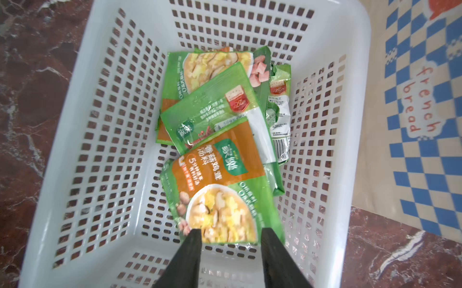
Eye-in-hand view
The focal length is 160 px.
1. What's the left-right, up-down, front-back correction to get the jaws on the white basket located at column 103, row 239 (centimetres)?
15.2 left, 9.5 down, 6.1 forward
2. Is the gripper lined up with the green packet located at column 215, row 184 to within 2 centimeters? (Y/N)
N.
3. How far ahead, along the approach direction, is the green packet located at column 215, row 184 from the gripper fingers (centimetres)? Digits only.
9.1
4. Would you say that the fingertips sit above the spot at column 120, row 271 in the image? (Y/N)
Y.
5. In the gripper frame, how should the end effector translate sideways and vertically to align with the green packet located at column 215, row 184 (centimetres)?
1.8 left, 4.2 down
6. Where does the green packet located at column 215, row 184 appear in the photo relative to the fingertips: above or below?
Above.
